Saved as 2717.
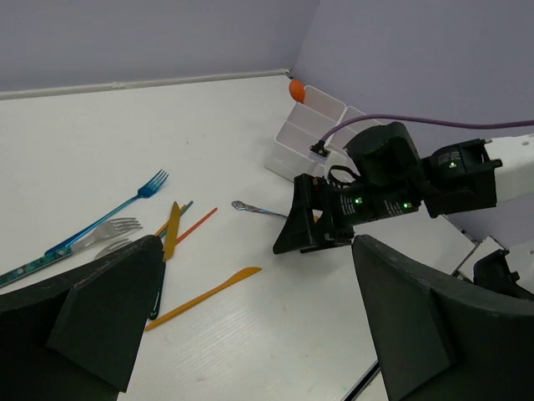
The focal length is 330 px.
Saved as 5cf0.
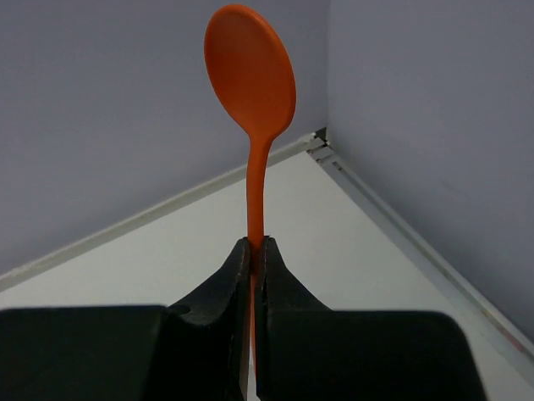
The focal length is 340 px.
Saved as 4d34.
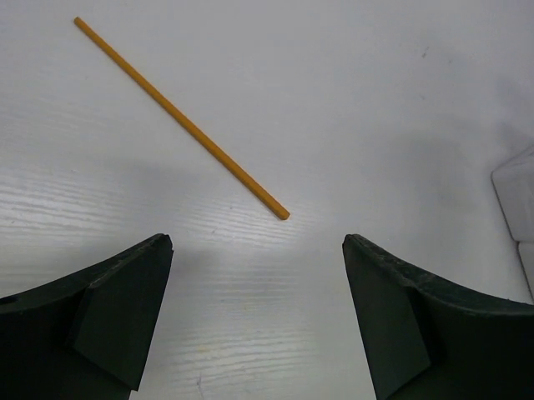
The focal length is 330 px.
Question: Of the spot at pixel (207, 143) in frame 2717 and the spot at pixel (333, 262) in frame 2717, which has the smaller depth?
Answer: The spot at pixel (333, 262) in frame 2717.

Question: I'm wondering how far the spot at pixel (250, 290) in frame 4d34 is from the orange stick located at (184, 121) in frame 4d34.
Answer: Approx. 13 centimetres.

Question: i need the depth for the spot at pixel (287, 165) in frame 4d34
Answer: Approx. 26 centimetres.

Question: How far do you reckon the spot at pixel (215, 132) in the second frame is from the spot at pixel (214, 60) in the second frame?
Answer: Approx. 41 centimetres.

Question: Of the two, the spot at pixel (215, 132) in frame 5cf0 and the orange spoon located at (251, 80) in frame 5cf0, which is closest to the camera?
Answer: The orange spoon located at (251, 80) in frame 5cf0.

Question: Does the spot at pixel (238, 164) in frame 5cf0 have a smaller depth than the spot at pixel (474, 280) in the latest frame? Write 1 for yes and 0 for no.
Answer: 0

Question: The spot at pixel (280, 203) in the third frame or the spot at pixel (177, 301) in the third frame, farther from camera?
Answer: The spot at pixel (280, 203) in the third frame.

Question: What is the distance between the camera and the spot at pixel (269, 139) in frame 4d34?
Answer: Approx. 25 centimetres.

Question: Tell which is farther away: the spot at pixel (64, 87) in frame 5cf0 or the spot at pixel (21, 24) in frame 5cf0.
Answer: The spot at pixel (64, 87) in frame 5cf0.

